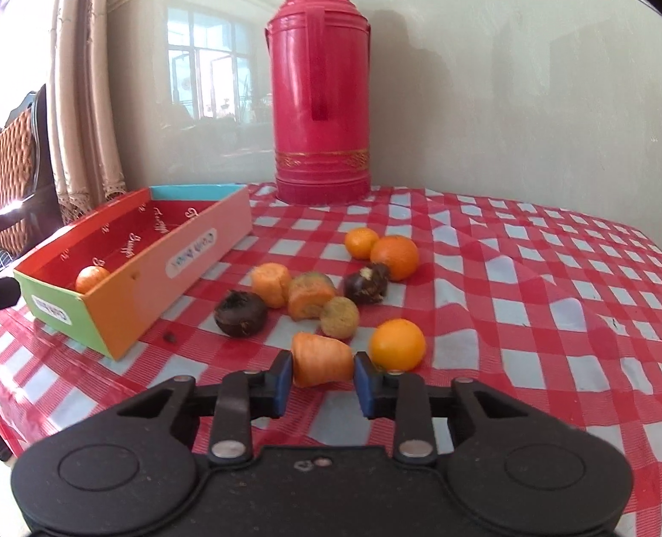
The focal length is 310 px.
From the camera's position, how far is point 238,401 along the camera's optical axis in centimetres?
7.5

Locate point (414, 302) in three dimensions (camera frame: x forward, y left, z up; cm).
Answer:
(24.4, -6.5, -2.7)

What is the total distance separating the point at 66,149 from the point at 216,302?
0.67m

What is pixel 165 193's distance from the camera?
0.39m

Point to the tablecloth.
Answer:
(522, 293)

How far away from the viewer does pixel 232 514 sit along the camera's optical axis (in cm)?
3.7

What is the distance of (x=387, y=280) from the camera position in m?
0.24

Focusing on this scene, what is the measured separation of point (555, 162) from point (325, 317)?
537mm

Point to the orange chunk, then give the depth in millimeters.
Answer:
[321,362], 131 millimeters

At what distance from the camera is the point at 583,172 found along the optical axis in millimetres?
439

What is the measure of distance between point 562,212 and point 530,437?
566mm

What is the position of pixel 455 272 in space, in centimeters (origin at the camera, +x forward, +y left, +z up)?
(27.9, -11.6, -0.3)

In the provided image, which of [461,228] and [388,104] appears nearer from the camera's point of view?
[461,228]

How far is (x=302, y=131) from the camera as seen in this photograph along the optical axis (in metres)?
0.41

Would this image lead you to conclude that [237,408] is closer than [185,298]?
Yes

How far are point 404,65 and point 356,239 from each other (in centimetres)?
37.4

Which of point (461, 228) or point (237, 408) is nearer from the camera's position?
point (237, 408)

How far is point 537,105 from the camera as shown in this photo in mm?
418

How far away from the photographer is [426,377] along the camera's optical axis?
0.17 metres
